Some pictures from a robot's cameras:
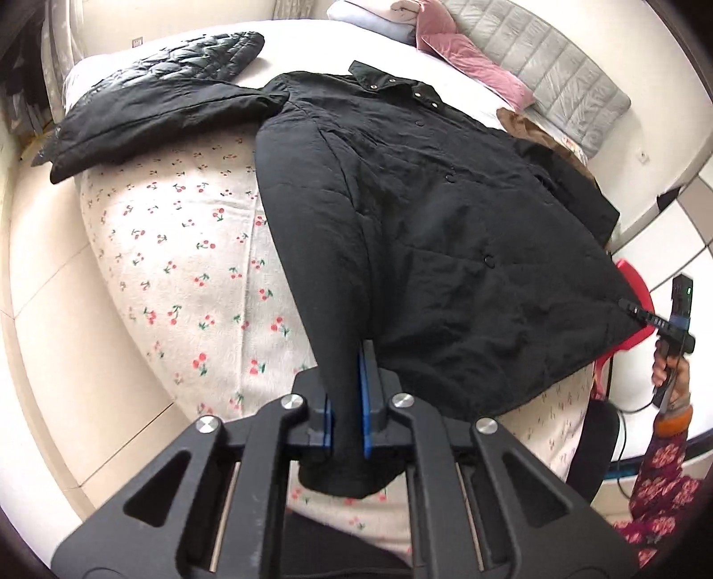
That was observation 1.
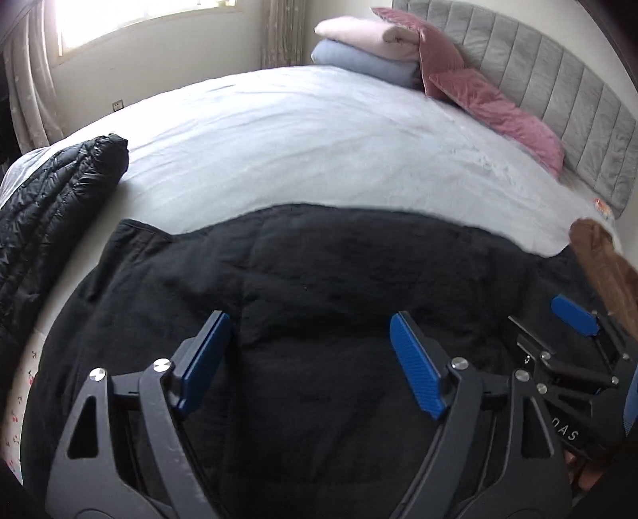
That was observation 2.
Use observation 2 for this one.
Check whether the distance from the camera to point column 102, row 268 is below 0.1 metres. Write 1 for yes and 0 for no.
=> 0
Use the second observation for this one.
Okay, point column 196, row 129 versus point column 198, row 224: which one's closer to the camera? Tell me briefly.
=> Point column 198, row 224.
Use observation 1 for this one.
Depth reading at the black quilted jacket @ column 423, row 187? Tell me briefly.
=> It's about 0.353 metres away.
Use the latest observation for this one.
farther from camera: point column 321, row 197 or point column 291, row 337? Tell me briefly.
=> point column 321, row 197
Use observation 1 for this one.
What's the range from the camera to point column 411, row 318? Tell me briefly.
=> Roughly 0.234 metres from the viewpoint.
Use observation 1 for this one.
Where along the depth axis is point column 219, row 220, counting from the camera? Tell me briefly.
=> About 0.255 metres from the camera.
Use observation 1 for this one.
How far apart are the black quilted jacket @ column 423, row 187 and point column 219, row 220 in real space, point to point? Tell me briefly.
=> It comes to 0.264 metres.
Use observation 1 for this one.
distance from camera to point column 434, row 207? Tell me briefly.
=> About 0.330 metres from the camera.
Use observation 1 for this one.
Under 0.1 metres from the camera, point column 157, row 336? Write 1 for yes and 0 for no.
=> 0
